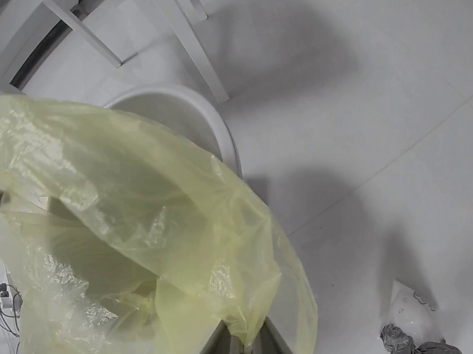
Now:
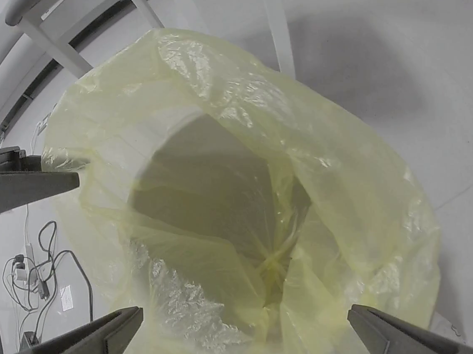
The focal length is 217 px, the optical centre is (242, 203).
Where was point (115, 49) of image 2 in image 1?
[64, 64]
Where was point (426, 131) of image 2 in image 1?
[362, 92]
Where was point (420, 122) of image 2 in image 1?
[354, 85]
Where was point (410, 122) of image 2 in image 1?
[343, 86]
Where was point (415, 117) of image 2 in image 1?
[349, 80]
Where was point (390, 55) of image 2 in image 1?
[321, 23]
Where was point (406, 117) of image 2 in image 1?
[339, 82]
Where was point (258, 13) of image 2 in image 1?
[191, 6]
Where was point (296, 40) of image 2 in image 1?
[226, 26]
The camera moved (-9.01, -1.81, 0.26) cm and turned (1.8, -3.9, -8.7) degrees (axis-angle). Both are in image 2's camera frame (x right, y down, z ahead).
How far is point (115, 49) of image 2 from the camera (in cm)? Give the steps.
Same point in image 1: (64, 64)
Lens distortion: too large to triangulate
Depth by eye ≈ 89.8 cm
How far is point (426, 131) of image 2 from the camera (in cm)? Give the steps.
Same point in image 1: (362, 92)
Lens distortion: too large to triangulate
Depth by eye ≈ 34.9 cm
